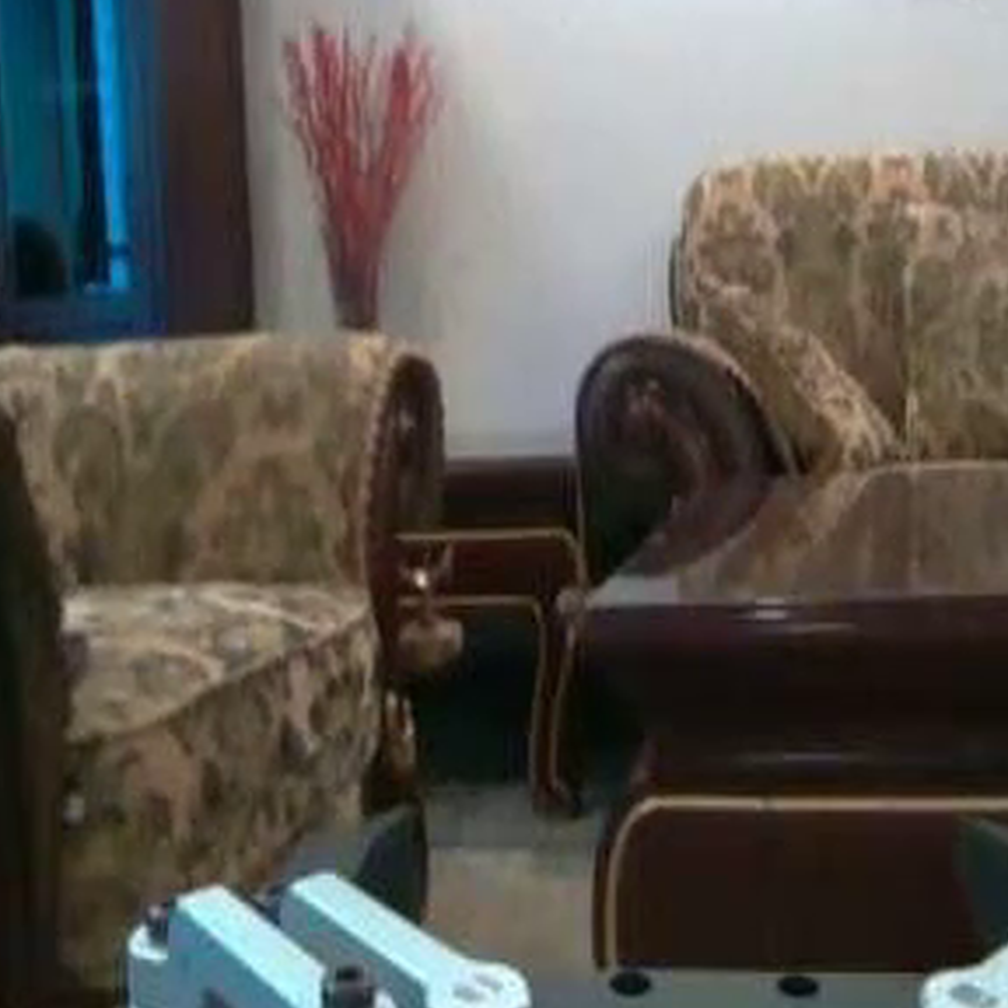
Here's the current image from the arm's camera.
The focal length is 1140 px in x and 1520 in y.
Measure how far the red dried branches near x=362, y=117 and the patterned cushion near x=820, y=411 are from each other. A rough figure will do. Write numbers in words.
One hundred thirty-nine centimetres

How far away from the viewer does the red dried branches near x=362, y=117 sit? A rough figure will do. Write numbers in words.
Two hundred seventy-seven centimetres

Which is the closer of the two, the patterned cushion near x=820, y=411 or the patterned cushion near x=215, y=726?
The patterned cushion near x=215, y=726

